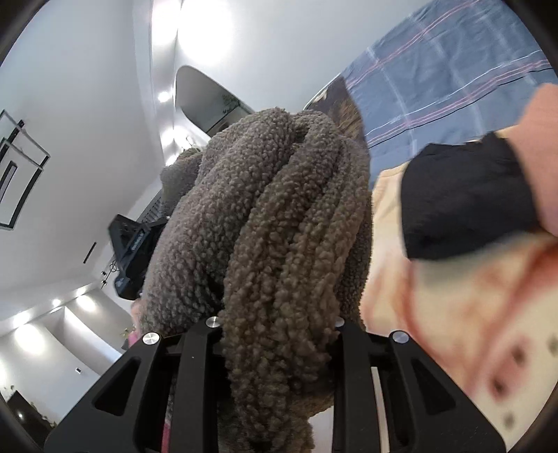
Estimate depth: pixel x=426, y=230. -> Estimated at 24.0 centimeters.
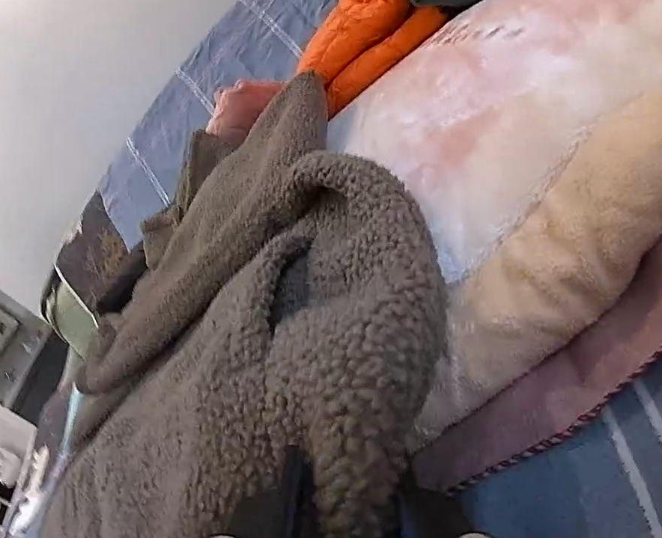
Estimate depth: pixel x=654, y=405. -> Estimated at 9.6 centimeters.
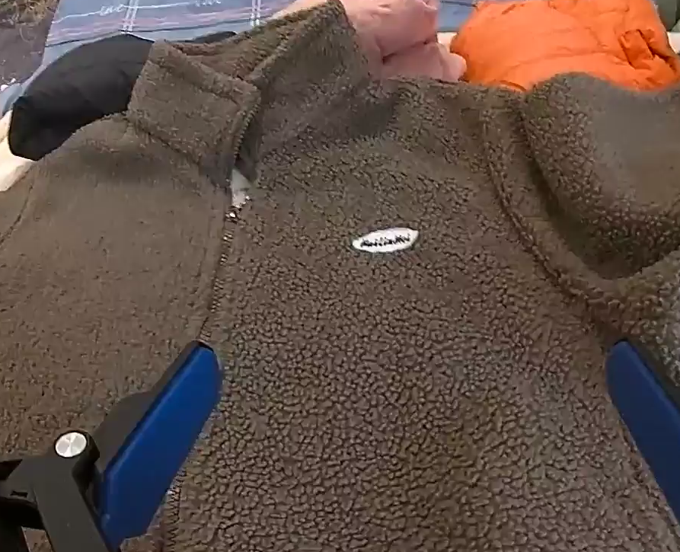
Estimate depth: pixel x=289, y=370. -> Estimated at 23.8 centimeters.
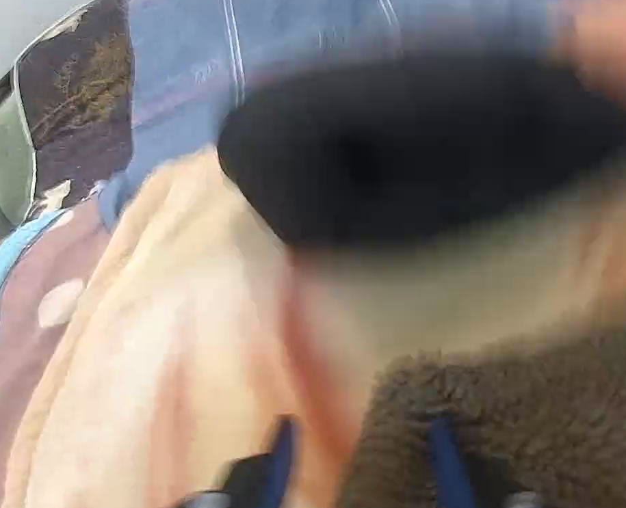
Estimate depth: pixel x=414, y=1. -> Estimated at 71.0 centimeters.
